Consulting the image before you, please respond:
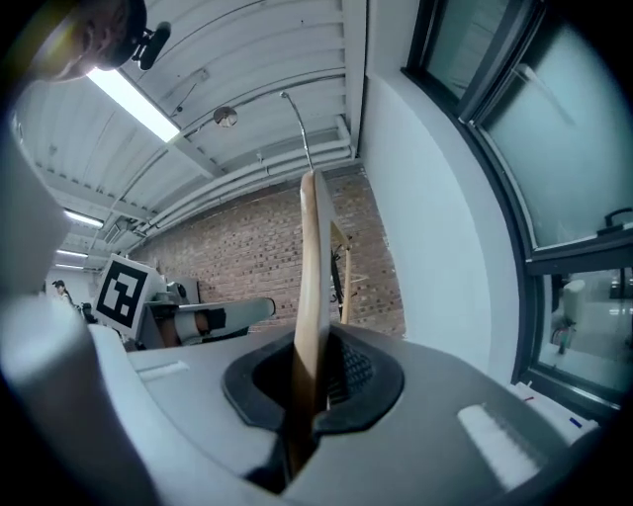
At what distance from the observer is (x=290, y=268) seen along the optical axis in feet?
5.377

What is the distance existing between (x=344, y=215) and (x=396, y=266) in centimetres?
78.0

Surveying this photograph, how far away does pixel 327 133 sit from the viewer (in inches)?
61.22

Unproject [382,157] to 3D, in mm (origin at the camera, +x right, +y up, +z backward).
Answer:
(548, 820, -1142)

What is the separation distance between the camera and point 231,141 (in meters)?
1.338

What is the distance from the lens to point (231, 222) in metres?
1.826

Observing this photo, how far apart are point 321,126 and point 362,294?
1939mm

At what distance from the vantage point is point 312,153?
4.559ft

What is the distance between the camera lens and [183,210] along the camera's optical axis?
1.676 metres

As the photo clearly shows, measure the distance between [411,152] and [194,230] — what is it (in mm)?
2789

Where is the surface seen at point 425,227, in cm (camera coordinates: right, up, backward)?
(66.7, 14.3, -82.6)

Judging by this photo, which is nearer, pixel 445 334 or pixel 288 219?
pixel 445 334

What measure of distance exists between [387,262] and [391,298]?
39.2cm

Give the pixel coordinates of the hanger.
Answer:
[311,277]

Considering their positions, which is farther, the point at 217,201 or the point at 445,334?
the point at 217,201

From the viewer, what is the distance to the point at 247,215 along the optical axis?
5.926 feet

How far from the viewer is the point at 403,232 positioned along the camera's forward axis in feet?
3.782

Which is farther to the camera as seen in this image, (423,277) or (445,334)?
(423,277)
